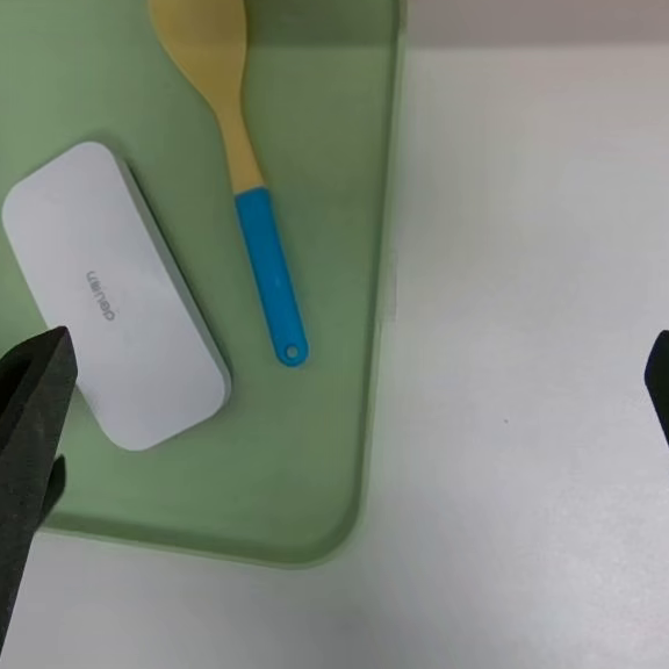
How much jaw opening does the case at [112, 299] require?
It's about 6 cm across.
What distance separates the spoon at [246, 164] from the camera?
32 cm from the camera.
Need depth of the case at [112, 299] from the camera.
I'd estimate 32 cm.
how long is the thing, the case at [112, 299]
Around 13 cm long.
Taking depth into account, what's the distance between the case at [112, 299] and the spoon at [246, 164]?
About 8 cm apart.
